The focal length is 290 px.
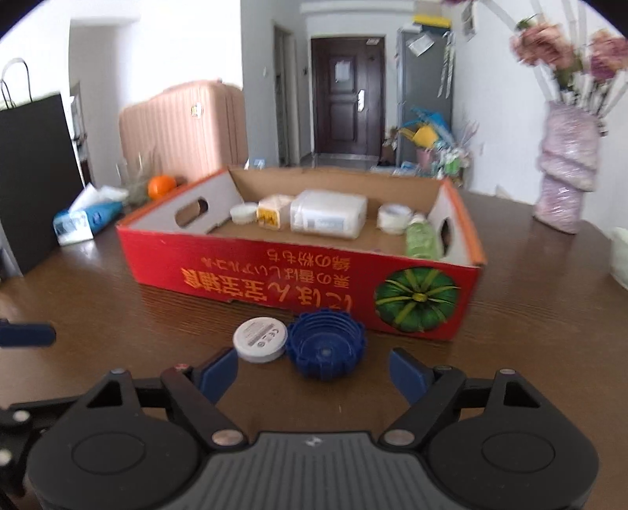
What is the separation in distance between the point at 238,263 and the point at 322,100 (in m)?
4.769

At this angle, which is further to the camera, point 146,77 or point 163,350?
point 146,77

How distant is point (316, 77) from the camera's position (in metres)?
3.793

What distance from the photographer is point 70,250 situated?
1.243ft

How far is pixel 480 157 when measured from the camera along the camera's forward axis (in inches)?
59.18

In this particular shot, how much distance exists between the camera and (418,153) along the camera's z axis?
2468 millimetres

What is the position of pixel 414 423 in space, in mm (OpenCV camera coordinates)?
(24, 34, 62)

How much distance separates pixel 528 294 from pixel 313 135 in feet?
15.753

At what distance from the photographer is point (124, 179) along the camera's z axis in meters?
0.517

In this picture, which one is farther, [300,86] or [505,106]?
[300,86]

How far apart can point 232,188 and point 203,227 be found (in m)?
0.097

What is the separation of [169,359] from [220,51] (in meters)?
3.008

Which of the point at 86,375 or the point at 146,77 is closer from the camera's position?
the point at 86,375

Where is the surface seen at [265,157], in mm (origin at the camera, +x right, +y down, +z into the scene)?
(-574, -1441, 3094)

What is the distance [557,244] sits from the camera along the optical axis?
1.146 feet

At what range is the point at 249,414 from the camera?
163 mm

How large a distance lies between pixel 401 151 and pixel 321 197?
2.775 metres

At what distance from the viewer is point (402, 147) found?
2.648 metres

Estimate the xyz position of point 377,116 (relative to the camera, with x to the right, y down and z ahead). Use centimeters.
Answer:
(95.9, -259.9, 394.0)

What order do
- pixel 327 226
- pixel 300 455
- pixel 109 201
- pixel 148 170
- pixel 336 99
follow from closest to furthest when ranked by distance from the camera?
1. pixel 300 455
2. pixel 327 226
3. pixel 109 201
4. pixel 148 170
5. pixel 336 99

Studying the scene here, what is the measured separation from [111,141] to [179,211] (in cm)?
393.5

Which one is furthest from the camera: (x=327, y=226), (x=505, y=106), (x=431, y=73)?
(x=431, y=73)

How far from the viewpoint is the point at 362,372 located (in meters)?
0.188
